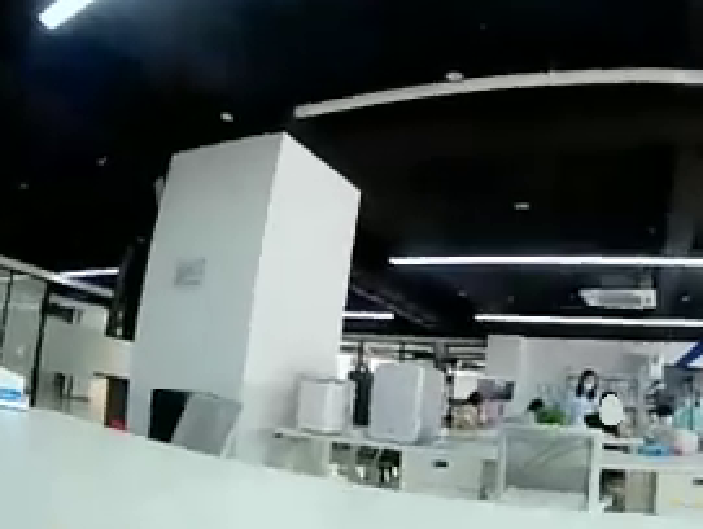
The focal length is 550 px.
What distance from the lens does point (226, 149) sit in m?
3.83

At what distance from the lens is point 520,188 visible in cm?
415.6

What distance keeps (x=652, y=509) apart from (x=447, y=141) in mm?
2716

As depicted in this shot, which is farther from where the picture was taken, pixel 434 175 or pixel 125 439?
pixel 434 175

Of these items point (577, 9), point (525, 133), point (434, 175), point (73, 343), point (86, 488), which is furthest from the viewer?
point (73, 343)

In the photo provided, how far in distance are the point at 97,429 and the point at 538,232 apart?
424.9 centimetres

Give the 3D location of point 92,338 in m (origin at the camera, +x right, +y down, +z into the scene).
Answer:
(-3.031, 0.764, 5.770)

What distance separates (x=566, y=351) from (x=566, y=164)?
2609mm

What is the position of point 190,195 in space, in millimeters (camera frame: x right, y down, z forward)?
(-1185, -508, 3863)

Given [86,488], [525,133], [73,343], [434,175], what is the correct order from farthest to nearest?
[73,343]
[434,175]
[525,133]
[86,488]

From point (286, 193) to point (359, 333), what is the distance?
283.8 centimetres

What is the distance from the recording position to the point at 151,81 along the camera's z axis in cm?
342.0

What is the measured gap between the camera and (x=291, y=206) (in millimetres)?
3672

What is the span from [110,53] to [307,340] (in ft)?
7.79

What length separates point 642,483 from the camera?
2.16 m

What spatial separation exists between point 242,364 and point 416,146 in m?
1.94

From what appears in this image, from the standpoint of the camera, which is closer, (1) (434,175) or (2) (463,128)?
(2) (463,128)

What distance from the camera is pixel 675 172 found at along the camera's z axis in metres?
3.41

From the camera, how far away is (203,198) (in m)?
3.79

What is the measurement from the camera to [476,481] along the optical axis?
2.35 meters

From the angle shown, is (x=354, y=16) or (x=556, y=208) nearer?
(x=354, y=16)

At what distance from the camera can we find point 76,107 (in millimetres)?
3676

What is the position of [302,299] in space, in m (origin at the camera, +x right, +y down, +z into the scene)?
(-0.337, 0.233, 3.713)
